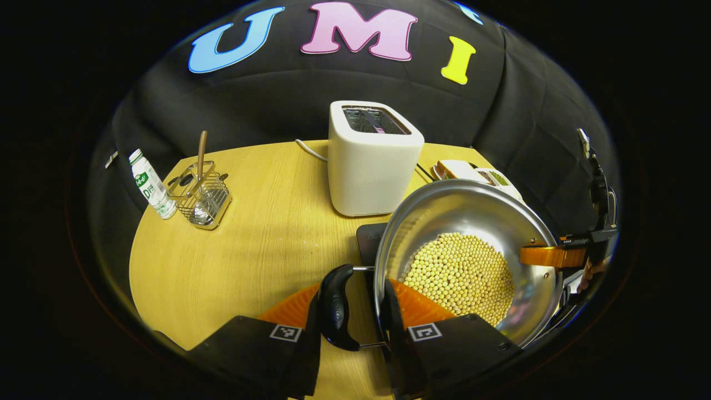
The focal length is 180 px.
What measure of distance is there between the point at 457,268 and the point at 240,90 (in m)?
0.73

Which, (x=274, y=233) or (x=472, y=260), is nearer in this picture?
(x=472, y=260)

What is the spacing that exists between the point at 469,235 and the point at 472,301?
0.11 meters

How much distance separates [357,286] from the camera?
0.22 metres

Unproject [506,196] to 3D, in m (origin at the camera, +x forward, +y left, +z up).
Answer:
(0.198, -0.232, 0.013)

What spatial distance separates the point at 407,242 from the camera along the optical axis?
7.70 inches

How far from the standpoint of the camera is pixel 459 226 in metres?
0.23

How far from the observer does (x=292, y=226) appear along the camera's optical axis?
294 mm

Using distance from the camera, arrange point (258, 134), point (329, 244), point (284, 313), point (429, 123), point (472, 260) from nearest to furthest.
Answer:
point (284, 313) → point (472, 260) → point (329, 244) → point (258, 134) → point (429, 123)

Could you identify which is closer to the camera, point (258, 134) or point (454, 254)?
point (454, 254)

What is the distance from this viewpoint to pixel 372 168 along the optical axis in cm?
22.7

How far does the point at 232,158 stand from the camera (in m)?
0.43

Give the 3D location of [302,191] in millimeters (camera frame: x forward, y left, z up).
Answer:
(356, 107, 29)

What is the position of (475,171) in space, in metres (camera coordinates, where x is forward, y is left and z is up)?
(0.366, -0.306, 0.094)

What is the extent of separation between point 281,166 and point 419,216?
0.36 metres

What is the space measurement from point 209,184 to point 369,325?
14.36 inches

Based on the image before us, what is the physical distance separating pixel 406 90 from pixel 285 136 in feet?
1.60

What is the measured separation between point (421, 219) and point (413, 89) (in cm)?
60.8

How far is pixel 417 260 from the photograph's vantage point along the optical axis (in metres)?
0.20

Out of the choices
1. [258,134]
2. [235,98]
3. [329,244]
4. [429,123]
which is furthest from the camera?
[429,123]

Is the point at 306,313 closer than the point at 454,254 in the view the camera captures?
Yes

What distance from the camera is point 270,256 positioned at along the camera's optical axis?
0.813ft

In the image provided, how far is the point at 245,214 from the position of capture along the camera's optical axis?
0.976 feet
